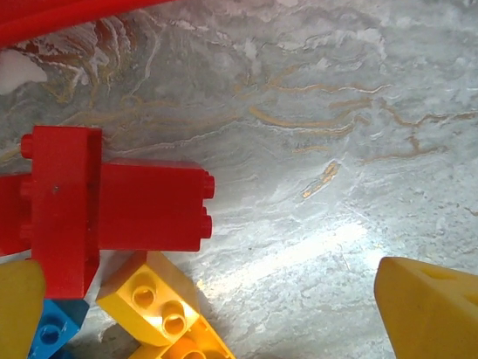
Is the small red plastic brick near (151, 201) down or up from the blue lego near (62, 319), going by the image?
(1) down (2) up
2
Is the small red plastic brick near (151, 201) positioned on the right or on the left of the blue lego near (62, 319), as seen in the image?
(1) left (2) right
2
Does the width of the small red plastic brick near (151, 201) fall short of 7.5 cm?
(1) No (2) Yes
2
